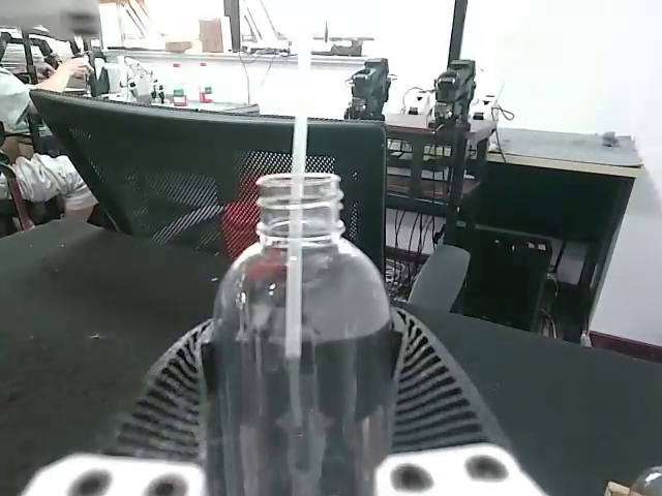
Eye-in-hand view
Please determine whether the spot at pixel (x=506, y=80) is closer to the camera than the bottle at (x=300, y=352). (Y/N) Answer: N
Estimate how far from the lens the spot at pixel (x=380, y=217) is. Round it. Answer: 59 cm
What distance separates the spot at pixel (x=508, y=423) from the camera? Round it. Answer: 35 cm
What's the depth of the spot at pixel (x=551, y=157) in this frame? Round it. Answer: 139 cm
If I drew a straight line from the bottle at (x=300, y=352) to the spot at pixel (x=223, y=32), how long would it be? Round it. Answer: 248 cm
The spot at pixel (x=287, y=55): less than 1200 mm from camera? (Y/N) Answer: N
